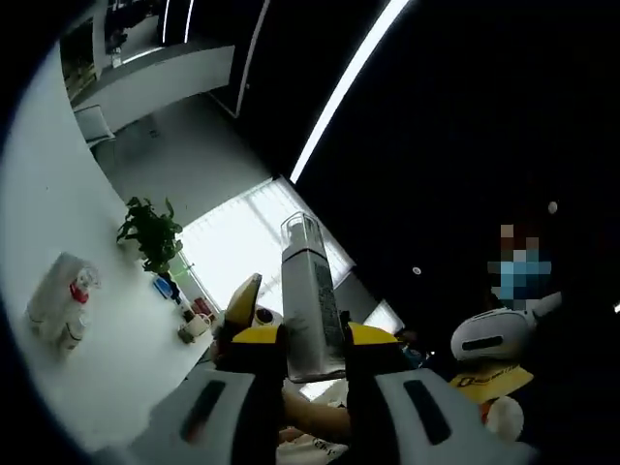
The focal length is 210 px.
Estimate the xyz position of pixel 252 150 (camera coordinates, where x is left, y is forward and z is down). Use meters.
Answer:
(0.990, 2.989, -1.301)

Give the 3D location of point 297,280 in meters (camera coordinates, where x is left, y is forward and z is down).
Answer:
(0.010, 0.126, 0.030)

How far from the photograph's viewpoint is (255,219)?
2665mm

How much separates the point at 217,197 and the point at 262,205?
0.639 metres

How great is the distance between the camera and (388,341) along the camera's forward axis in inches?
3.18

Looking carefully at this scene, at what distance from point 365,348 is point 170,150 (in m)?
3.434

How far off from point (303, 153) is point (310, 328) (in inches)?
92.06

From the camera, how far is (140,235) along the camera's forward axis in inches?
25.53

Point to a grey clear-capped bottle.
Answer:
(310, 301)

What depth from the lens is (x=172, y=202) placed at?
219.5cm

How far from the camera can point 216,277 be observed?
221.1cm

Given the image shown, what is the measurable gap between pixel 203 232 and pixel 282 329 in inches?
102.72

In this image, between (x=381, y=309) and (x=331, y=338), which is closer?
(x=331, y=338)

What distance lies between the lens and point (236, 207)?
8.601 feet

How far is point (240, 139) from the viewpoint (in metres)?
2.969

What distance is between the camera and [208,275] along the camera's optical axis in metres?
2.182

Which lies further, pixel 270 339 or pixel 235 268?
pixel 235 268

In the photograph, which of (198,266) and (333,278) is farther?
(333,278)
